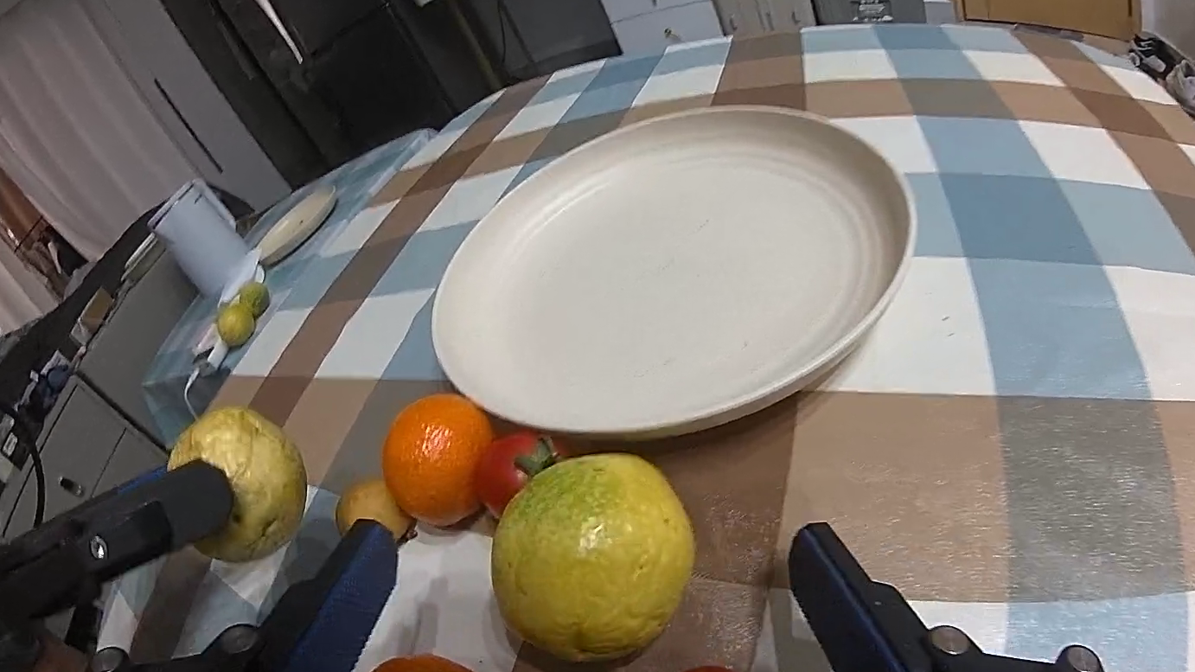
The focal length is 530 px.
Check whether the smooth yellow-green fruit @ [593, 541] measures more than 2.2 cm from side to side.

yes

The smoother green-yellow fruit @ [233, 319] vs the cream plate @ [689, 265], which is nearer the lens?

Of the smoother green-yellow fruit @ [233, 319] and the cream plate @ [689, 265], the lower depth value goes to the cream plate.

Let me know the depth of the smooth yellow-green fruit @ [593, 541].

From the lens, the smooth yellow-green fruit @ [593, 541] is about 10.7 cm away.

